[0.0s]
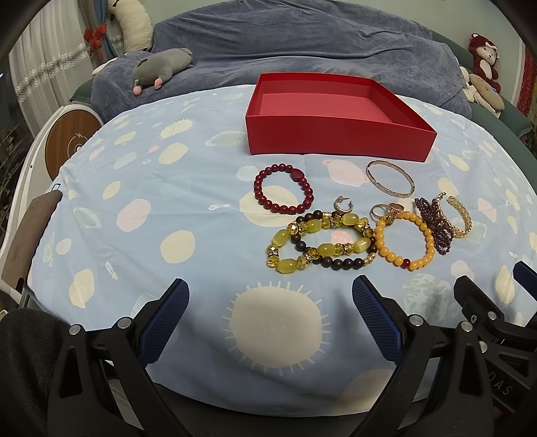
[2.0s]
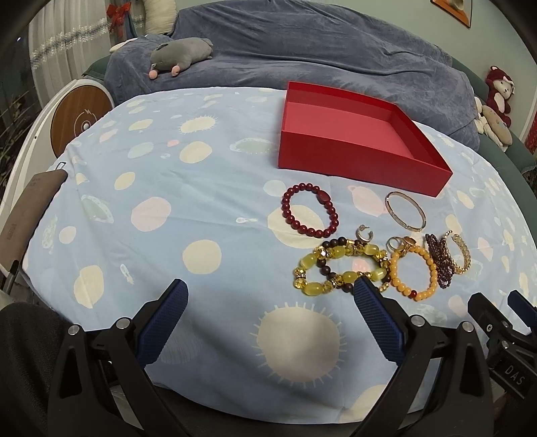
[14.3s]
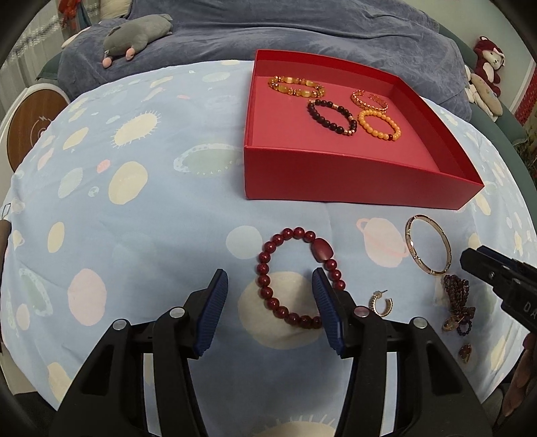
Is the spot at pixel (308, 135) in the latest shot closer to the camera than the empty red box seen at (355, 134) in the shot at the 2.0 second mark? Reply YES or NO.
YES.

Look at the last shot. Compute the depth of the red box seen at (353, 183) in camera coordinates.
13.3 cm.

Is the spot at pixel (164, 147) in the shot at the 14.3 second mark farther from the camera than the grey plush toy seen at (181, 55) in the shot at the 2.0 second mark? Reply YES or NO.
NO.

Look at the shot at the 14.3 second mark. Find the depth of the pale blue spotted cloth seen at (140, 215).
14.0 cm.

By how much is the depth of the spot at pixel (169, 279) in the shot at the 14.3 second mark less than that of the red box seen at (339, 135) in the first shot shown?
8.8 cm.

